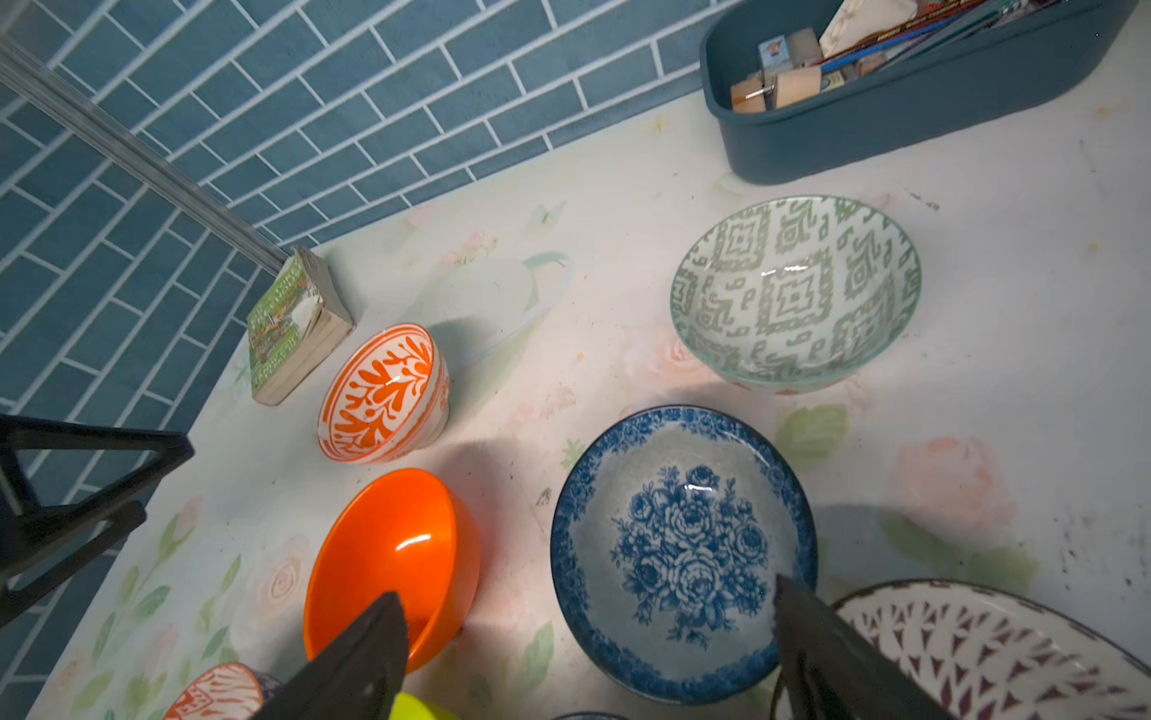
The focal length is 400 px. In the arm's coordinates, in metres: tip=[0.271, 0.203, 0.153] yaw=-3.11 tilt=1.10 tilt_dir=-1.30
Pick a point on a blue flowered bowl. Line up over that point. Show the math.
Blue flowered bowl: pixel (683, 552)
Spot straight below the gripper: (697, 634)
Gap right in the picture: about -0.004 m
Gap up in the picture: about 0.036 m
Picture right, in the arm's axes = (cos(yaw), sin(yaw)) = (cos(-3.11), sin(-3.11)) = (-1.000, -0.032)
Picture up, in the arm's axes = (-sin(yaw), cos(yaw)) = (0.032, -1.000)
Move = gap right * picture right + gap up * picture up = -0.004 * (-1.000, -0.032) + 0.036 * (0.032, -1.000) = (0.005, -0.036) m
New position = tip + move = (0.271, 0.203) + (0.005, -0.036) = (0.276, 0.167) m
Distance to move = sqrt(0.005^2 + (-0.036)^2) = 0.036 m
Lined up to begin with (within 0.02 m)? 0.036 >= 0.02, so no
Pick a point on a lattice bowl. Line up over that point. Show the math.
Lattice bowl: pixel (996, 648)
Spot straight below the gripper: (697, 634)
Gap right in the picture: about 0.105 m
Gap up in the picture: about -0.006 m
Picture right, in the arm's axes = (cos(yaw), sin(yaw)) = (cos(-3.11), sin(-3.11)) = (-1.000, -0.032)
Picture up, in the arm's axes = (-sin(yaw), cos(yaw)) = (0.032, -1.000)
Move = gap right * picture right + gap up * picture up = 0.105 * (-1.000, -0.032) + (-0.006) * (0.032, -1.000) = (-0.105, 0.003) m
New position = tip + move = (0.271, 0.203) + (-0.105, 0.003) = (0.166, 0.206) m
Distance to move = sqrt((-0.105)^2 + 0.003^2) = 0.105 m
Lined up to begin with (within 0.02 m)? 0.105 >= 0.02, so no
